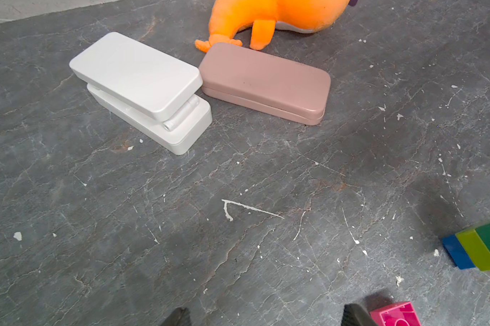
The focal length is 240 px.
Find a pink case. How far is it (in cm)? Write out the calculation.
Pixel: (266, 83)
Edge pixels: (200, 64), (326, 100)
Size in pixels = √((326 - 200)² + (100 - 64)²) = 131 px
True size ≈ 15.8 cm
Depth = focal length × true size / size in pixels = 240 × 15.8 / 131 = 28.9 cm
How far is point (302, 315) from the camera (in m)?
0.219
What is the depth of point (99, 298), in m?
0.216
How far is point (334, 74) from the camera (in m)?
0.342
